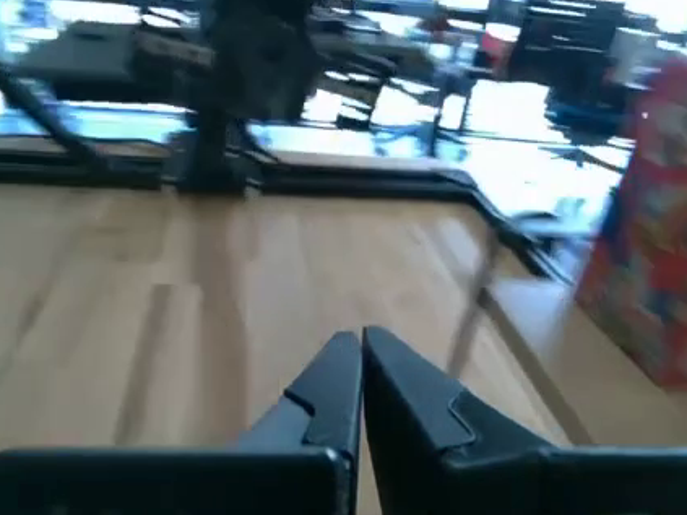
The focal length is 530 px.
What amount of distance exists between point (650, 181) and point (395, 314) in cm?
30.5

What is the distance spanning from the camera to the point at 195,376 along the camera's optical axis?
403mm

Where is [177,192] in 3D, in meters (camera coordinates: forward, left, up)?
(0.697, 0.223, 0.087)

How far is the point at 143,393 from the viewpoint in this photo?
0.379m

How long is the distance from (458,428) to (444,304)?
1.583ft

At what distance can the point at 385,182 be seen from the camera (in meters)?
0.775

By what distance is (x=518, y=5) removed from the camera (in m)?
2.311

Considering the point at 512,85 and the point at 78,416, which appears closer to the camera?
the point at 78,416

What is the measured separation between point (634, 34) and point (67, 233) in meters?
2.697

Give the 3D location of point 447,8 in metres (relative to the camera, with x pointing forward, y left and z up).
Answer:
(3.316, -0.644, 1.552)

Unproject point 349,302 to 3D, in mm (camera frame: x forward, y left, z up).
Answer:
(520, -6, -45)

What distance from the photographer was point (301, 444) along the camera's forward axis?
0.059 metres

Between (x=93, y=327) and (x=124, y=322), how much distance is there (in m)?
0.025

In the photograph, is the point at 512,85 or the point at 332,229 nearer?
the point at 332,229

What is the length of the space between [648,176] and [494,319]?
94 millimetres

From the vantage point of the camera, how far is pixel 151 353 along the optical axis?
1.374 feet

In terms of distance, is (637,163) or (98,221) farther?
(98,221)

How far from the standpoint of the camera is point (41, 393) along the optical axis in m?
0.366

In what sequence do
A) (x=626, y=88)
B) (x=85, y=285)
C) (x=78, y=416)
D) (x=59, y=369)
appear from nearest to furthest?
(x=78, y=416)
(x=59, y=369)
(x=85, y=285)
(x=626, y=88)

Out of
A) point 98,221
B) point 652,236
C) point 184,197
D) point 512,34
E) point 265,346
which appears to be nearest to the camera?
point 652,236

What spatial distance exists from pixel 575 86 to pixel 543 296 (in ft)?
8.617

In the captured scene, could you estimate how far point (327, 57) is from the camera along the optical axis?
383 millimetres

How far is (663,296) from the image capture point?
22.6 cm
